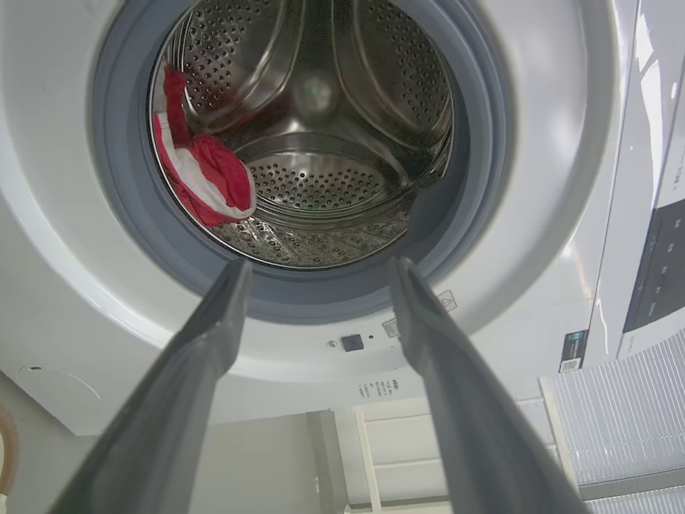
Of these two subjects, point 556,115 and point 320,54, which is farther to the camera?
point 320,54

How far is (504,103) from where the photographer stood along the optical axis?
26.3cm

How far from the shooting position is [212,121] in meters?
0.627

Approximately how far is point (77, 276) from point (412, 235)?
1.137ft

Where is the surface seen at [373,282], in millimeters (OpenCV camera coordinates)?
(32, 27, 376)

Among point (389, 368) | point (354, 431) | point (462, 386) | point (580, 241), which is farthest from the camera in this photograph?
point (354, 431)

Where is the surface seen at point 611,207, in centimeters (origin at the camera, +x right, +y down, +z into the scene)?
(22.3, -4.1, 29.5)

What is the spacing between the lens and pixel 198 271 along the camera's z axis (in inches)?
13.76

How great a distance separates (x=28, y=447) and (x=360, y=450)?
1.959 meters

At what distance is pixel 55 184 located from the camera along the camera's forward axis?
29.3 centimetres

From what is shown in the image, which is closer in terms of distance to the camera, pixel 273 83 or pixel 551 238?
pixel 551 238

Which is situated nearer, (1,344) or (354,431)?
(1,344)

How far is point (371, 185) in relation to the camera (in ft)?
2.326

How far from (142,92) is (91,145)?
0.065 metres

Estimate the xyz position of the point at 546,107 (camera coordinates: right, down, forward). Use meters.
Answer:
(0.153, -0.112, 0.264)

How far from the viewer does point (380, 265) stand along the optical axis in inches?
15.54

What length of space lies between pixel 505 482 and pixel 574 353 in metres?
0.417

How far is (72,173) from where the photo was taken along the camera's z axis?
289 millimetres

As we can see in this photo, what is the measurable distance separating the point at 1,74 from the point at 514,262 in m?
0.457

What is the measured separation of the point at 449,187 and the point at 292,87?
0.394 meters

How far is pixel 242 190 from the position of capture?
0.482 meters

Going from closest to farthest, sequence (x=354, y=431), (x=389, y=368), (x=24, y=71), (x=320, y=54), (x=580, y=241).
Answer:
(x=24, y=71) < (x=580, y=241) < (x=389, y=368) < (x=320, y=54) < (x=354, y=431)

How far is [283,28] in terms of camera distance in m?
0.547
